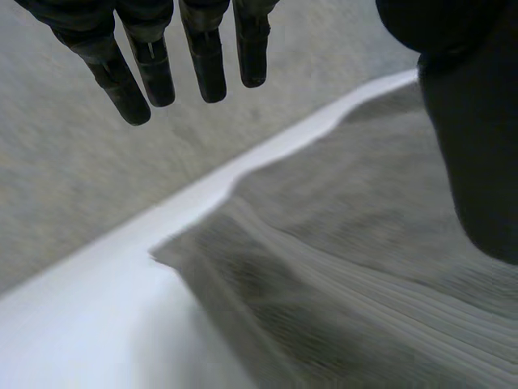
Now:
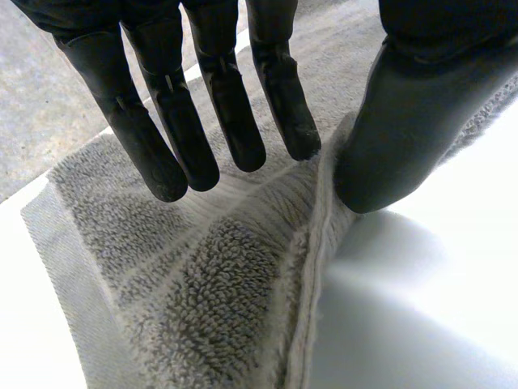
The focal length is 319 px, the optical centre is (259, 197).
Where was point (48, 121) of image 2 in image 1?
[141, 179]
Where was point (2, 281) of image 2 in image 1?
[107, 315]
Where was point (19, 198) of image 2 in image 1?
[108, 241]
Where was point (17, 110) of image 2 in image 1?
[120, 168]
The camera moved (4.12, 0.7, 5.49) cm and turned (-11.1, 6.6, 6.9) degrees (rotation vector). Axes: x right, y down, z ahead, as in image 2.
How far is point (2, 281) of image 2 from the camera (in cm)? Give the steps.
In image 1: (107, 315)
Lens distortion: small
Corrected for the turn = (107, 315) rotated by (11.1, -6.6, -6.9) degrees = (82, 273)
Parallax in x = 82 - 2 = 80 px
Pixels from centre = 82 - 259 = -177 px
Depth = (focal length * move right - pixels from centre * move ahead) / parallax = (319 * 4.12 - (-177) * 5.49) / 80 = (1314.28 - (-971.73)) / 80 = 2286.01 / 80 = 28.6 cm
